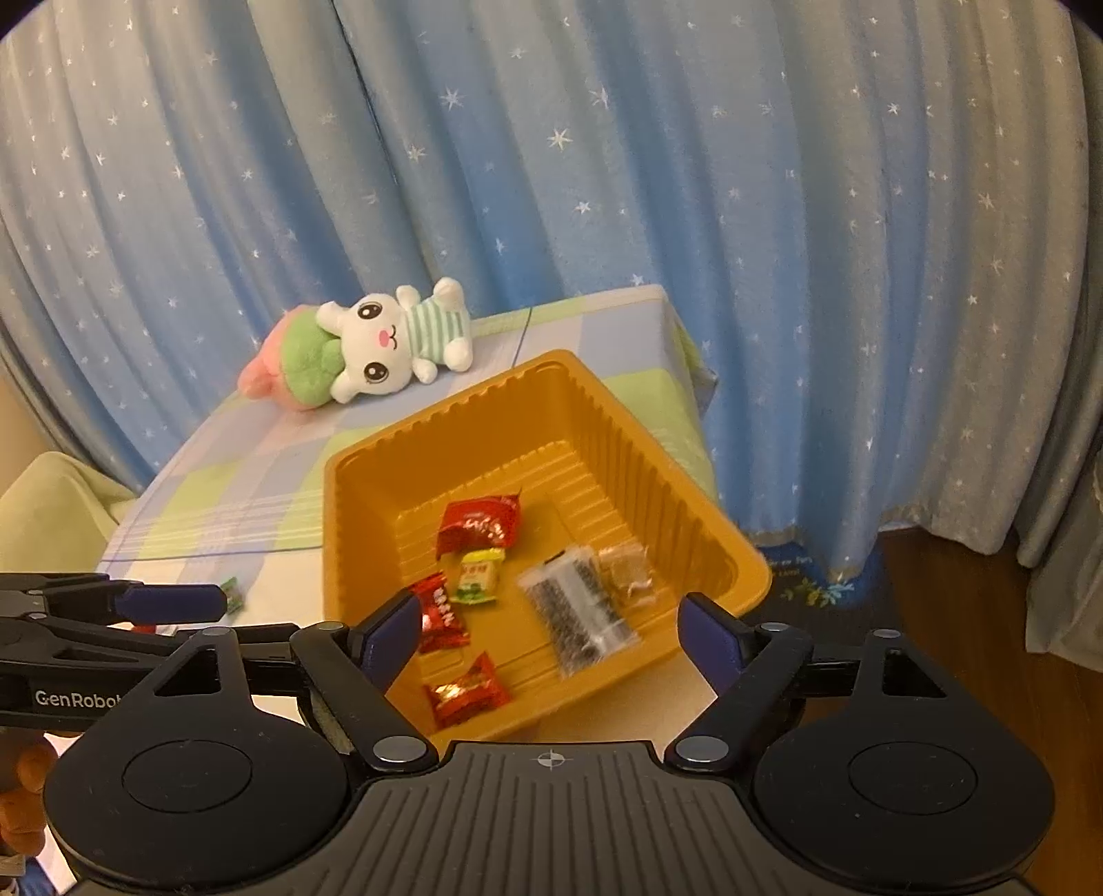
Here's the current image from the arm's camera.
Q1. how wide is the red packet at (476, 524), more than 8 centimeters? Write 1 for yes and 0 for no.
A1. 0

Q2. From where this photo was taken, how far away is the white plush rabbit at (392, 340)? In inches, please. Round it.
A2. 22 inches

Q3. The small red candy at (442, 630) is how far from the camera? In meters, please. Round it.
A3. 0.30 meters

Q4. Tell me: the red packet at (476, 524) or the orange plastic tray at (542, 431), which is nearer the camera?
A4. the red packet

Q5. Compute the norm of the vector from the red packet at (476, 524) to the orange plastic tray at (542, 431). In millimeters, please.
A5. 114 millimeters

